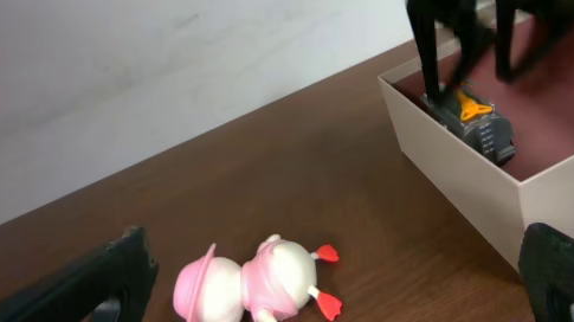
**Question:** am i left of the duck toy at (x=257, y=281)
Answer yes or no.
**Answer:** No

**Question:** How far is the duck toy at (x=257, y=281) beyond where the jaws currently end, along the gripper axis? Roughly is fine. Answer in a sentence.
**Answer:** In the gripper's forward direction, the gap from the tips to the duck toy at (x=257, y=281) measures 5 in.

